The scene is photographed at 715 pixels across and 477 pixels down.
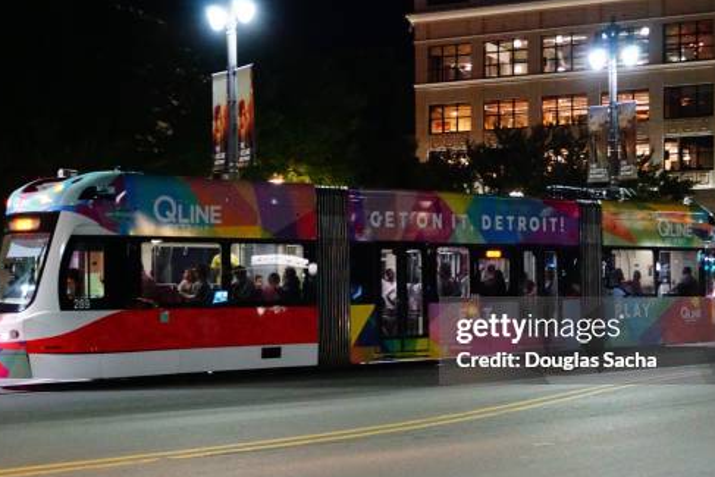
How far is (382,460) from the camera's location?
10620mm

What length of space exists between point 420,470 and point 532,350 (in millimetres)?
13810

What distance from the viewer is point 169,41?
38612 mm

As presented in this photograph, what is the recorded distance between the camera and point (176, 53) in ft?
126

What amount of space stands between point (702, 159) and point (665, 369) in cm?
5267

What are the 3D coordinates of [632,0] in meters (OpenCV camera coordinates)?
(17.81, -15.43, 70.77)

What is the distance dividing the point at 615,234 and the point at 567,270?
200 cm

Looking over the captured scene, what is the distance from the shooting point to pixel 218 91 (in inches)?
966

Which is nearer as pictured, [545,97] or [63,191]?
[63,191]

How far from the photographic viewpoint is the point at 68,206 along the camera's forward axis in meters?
17.1

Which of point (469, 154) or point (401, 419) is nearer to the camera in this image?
point (401, 419)

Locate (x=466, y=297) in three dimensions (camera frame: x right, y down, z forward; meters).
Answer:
(2.18, 1.18, 21.87)

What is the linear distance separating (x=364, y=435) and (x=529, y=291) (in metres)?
11.4

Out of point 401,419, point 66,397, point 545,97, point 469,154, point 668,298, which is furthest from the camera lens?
point 545,97

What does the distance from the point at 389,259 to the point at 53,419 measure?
339 inches

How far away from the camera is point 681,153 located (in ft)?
231

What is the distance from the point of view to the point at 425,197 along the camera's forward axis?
71.2 ft

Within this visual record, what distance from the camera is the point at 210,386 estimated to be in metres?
17.9

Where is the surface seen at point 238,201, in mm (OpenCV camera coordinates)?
(-2065, -637, 18940)

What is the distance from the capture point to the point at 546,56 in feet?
240

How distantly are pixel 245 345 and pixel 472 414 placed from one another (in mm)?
5837

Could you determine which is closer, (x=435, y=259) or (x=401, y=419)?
(x=401, y=419)

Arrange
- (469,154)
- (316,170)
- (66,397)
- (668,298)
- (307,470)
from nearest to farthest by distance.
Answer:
1. (307,470)
2. (66,397)
3. (668,298)
4. (316,170)
5. (469,154)
